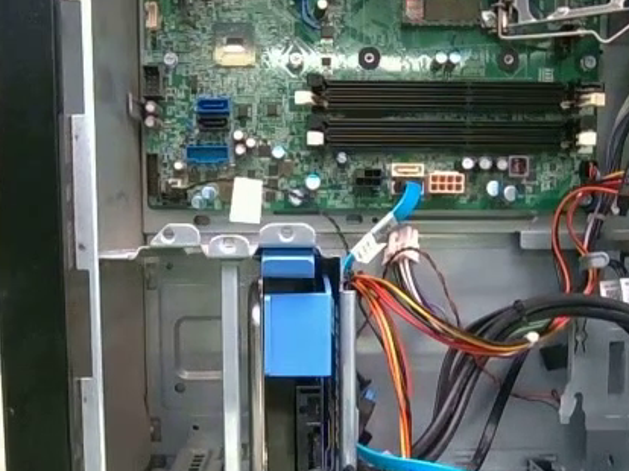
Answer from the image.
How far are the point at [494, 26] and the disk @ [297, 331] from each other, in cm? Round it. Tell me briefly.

The distance of the point at [494, 26] from the disk @ [297, 331] is about 23 centimetres.

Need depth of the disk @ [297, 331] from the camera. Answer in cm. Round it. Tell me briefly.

Along the camera's viewing axis, the disk @ [297, 331] is 19 centimetres out.

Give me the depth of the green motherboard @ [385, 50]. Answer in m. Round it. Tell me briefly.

Relative to the camera, the green motherboard @ [385, 50] sits at a depth of 0.33 metres.

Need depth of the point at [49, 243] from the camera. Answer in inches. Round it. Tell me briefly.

The camera sees the point at [49, 243] at a depth of 7 inches.

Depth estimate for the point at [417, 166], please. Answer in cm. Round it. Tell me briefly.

The range from the camera to the point at [417, 166] is 33 centimetres.

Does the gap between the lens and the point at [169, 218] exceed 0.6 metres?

nope

